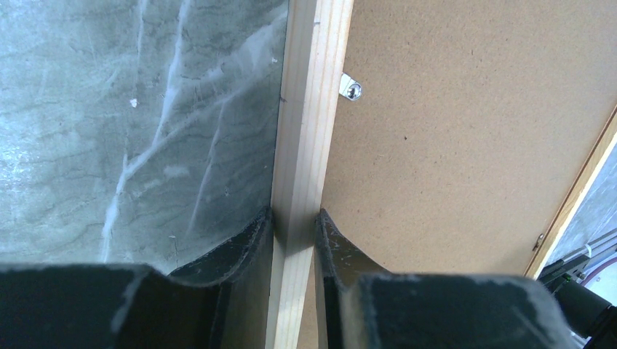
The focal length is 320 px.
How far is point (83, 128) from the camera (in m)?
0.10
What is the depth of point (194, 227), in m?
0.14
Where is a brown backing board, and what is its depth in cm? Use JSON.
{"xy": [484, 74], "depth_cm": 18.4}
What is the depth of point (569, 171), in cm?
30.9
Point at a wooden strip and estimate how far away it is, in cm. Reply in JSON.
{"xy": [320, 17], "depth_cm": 10.6}
